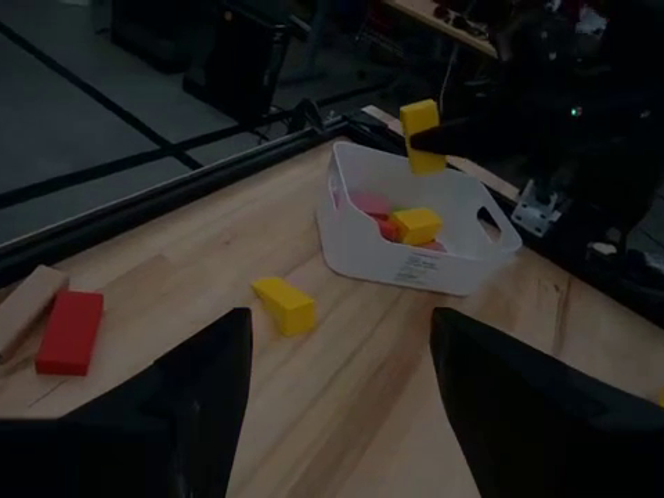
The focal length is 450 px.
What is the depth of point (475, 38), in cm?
243.8
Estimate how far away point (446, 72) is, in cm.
310.4
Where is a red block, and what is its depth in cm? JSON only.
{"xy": [71, 331], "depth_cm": 30.1}
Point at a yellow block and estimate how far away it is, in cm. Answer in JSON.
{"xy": [289, 305], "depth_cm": 37.3}
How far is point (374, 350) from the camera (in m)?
0.396
